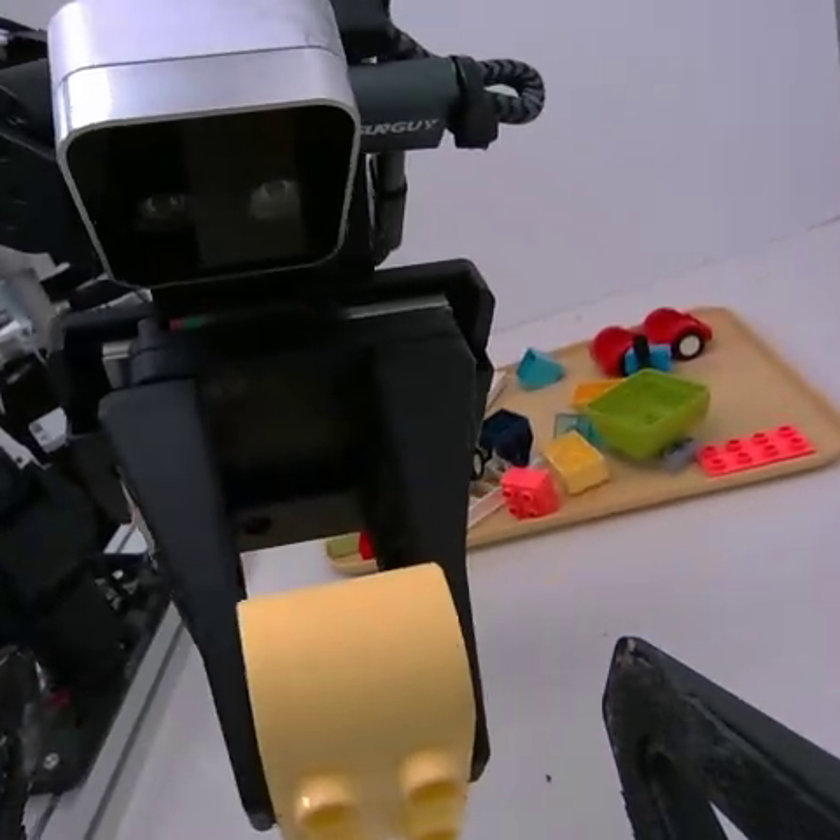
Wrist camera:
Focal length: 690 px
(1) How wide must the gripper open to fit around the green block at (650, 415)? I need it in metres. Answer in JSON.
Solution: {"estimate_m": 0.078}
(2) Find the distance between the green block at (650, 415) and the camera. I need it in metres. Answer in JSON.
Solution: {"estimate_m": 0.509}
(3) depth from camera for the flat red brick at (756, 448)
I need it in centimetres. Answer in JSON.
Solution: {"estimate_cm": 45.8}
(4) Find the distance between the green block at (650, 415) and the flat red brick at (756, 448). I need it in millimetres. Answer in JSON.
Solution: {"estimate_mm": 74}
